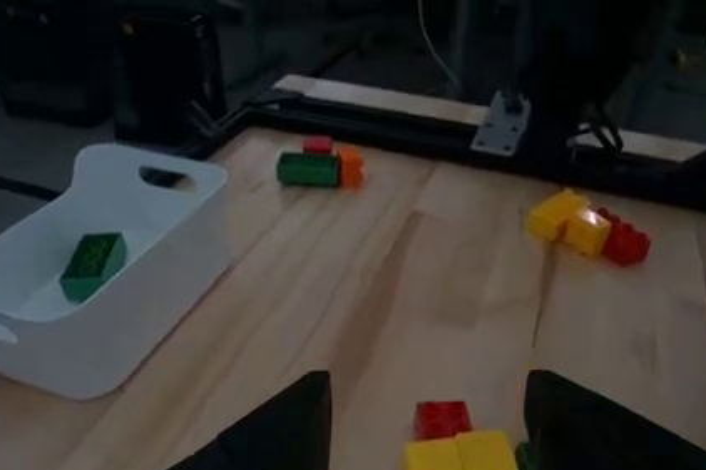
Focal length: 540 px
Q1. If this photo were printed on thin paper and viewed through the back against a light, would the red block at (x=442, y=418) appear to the left or right of the green block at (x=101, y=253)?
A1. left

Q2. Which direction, left or right, do you sweep the green block at (x=101, y=253) to get it closer to the gripper, as the camera sees it?
A2. right

